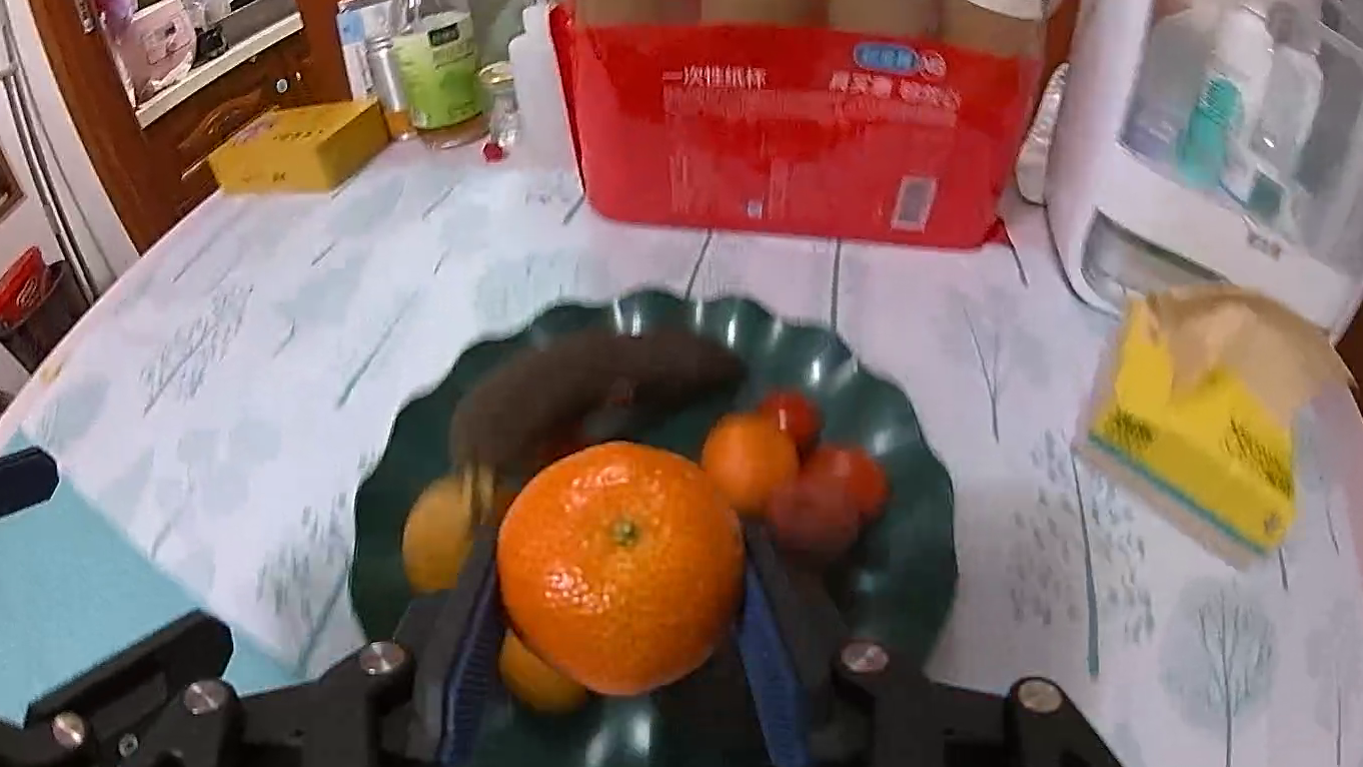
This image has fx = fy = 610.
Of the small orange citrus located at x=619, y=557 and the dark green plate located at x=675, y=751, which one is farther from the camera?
dark green plate
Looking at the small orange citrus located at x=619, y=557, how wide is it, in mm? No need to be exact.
46
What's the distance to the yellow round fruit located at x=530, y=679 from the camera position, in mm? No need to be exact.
184
